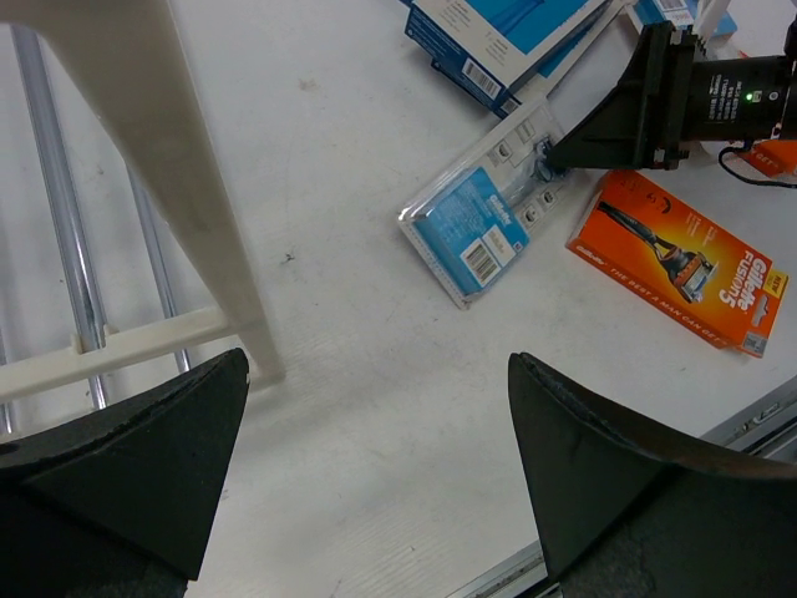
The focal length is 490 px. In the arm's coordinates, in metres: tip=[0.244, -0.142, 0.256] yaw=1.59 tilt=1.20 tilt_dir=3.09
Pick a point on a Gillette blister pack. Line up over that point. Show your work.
Gillette blister pack: at (471, 223)
Spot straight below the gripper: (336, 421)
Error right in the picture ≈ 0.100 m
Error up in the picture ≈ 0.156 m
Picture right, in the arm's axes = (cos(yaw), sin(yaw)) = (cos(1.59), sin(1.59)) = (-0.019, 1.000)
Picture up, in the arm's axes = (-sin(yaw), cos(yaw)) = (-1.000, -0.019)
Move = error right × picture right + error up × picture up = 0.100 × (-0.019, 1.000) + 0.156 × (-1.000, -0.019) = (-0.158, 0.097) m
Target = tip + move = (0.244, -0.142) + (-0.158, 0.097) = (0.086, -0.045) m
Distance to move = √((-0.158)² + 0.097²) = 0.185 m
Lined up already (within 0.02 m)? 0.185 ≥ 0.02, so no
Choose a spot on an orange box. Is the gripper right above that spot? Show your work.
Orange box: at (638, 233)
Spot straight below the gripper: (336, 421)
Error right in the picture ≈ 0.263 m
Error up in the picture ≈ 0.169 m
Picture right, in the arm's axes = (cos(yaw), sin(yaw)) = (cos(1.59), sin(1.59)) = (-0.019, 1.000)
Picture up, in the arm's axes = (-sin(yaw), cos(yaw)) = (-1.000, -0.019)
Move = error right × picture right + error up × picture up = 0.263 × (-0.019, 1.000) + 0.169 × (-1.000, -0.019) = (-0.174, 0.260) m
Target = tip + move = (0.244, -0.142) + (-0.174, 0.260) = (0.070, 0.118) m
Distance to move = √((-0.174)² + 0.260²) = 0.313 m
Lined up (within 0.02 m)? 0.313 ≥ 0.02, so no
